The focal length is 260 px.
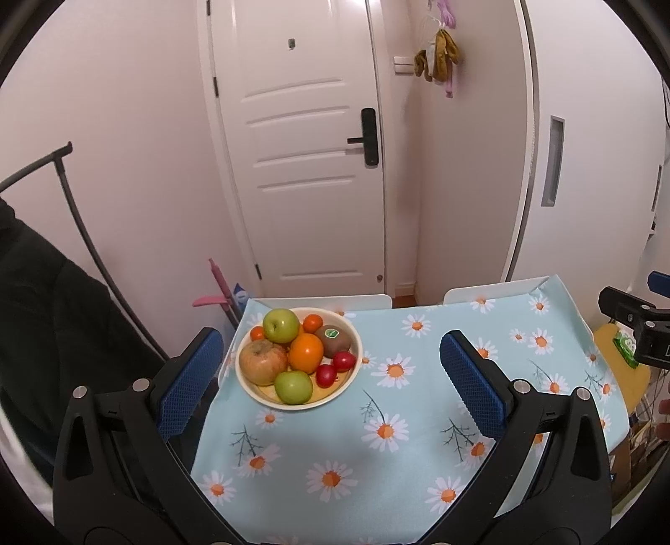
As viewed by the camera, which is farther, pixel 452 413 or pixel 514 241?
pixel 514 241

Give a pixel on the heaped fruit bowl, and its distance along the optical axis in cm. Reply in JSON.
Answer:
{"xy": [352, 375], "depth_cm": 32.9}

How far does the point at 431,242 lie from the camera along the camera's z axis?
1117 mm

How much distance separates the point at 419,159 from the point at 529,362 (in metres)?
1.038

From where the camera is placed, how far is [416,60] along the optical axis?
2.311 ft

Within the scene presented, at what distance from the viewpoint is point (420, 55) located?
68.1 centimetres

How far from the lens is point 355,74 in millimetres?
935

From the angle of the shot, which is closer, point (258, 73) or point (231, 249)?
point (258, 73)

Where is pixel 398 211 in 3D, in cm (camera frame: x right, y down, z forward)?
(33.1, -23.0, 127.9)

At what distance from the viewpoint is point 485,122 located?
486 millimetres

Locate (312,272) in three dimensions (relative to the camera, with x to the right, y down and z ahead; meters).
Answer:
(-0.126, 0.092, 1.517)

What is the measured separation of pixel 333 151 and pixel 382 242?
550 millimetres

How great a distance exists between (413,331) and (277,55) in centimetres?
120.6

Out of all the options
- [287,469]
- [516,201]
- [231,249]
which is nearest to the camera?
[287,469]

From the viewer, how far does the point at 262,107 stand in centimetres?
102.7

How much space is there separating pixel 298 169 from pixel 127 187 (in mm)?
790

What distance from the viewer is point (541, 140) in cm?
34.4

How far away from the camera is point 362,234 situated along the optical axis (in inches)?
53.68
